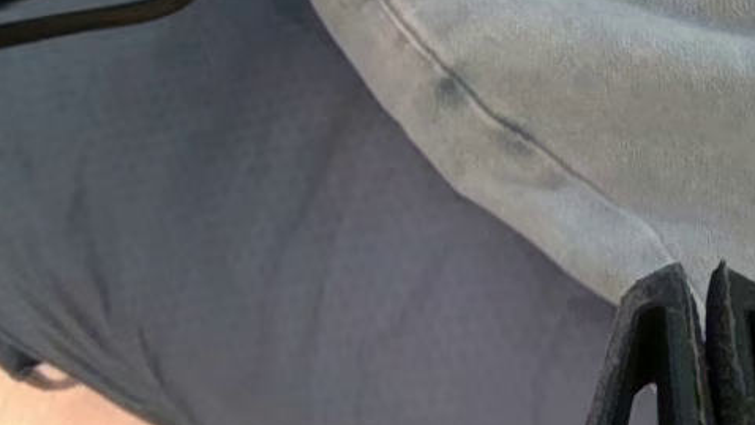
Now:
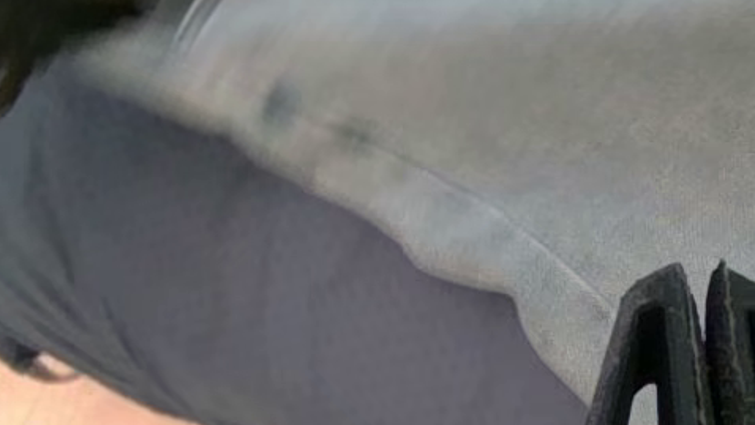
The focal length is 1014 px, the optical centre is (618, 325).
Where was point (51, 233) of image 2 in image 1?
[94, 265]
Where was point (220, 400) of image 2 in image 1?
out of view
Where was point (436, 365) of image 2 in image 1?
out of view
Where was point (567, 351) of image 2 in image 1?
out of view
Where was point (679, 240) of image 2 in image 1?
out of view
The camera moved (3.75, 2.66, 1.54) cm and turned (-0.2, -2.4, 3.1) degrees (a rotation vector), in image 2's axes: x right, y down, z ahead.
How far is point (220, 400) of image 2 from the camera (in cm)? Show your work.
In image 1: out of view, so can't triangulate
Depth ≈ 46.0 cm
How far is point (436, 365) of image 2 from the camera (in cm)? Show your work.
In image 1: out of view, so can't triangulate
Depth ≈ 40.4 cm
